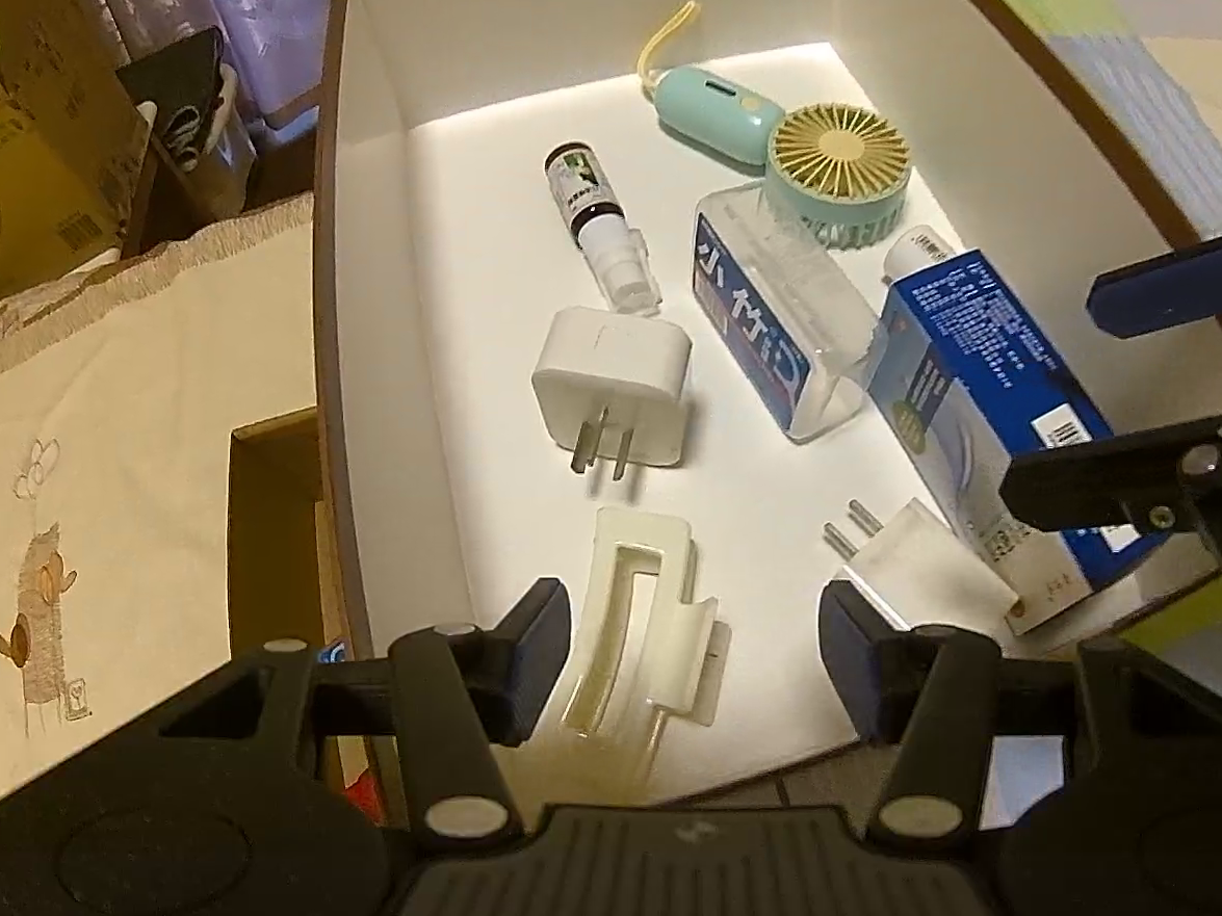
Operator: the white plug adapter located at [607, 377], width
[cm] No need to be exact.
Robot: 5
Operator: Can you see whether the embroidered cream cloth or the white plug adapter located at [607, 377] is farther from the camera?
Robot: embroidered cream cloth
